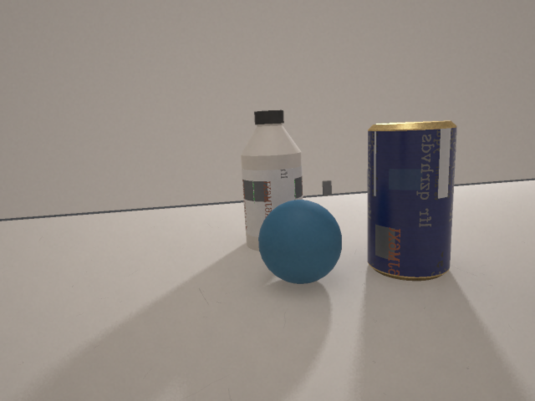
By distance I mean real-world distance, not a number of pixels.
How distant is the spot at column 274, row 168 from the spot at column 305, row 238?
approx. 4.4 inches
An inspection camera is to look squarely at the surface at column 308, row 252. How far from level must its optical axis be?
approx. 2 degrees
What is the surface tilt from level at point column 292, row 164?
approx. 89 degrees
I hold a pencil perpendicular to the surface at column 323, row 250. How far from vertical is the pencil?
approx. 87 degrees
